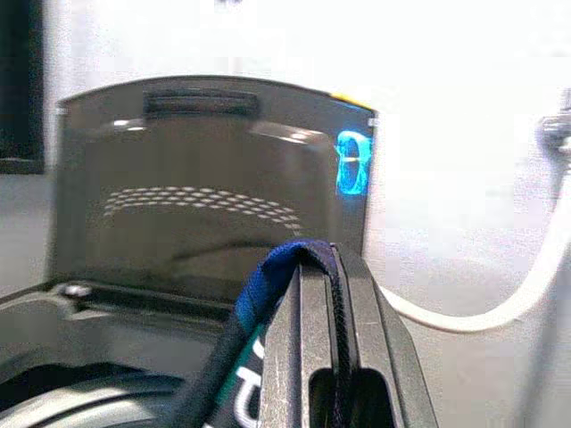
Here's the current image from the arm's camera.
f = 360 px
Judge whether pixel <164, 60> lies more than 11 inches away from the camera. Reply YES or NO.
YES
Check if pixel <550, 175> is closer to camera than pixel <326, 359>. Reply YES or NO.
NO
Find the distance between pixel <546, 161> and the camera.
19.9 inches
Which of the two, pixel <86, 79> or pixel <11, 342>, is further from the camera?
pixel <86, 79>
How far is pixel <164, 60> located from pixel <326, 359>?
26.7 inches
What distance is pixel <148, 189> from the camera at?
19.0 inches
